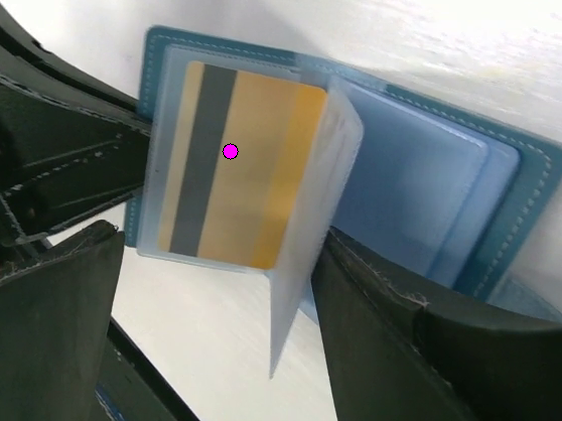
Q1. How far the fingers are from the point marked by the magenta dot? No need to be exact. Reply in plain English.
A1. Right now, the point marked by the magenta dot is 3 centimetres from the gripper tips.

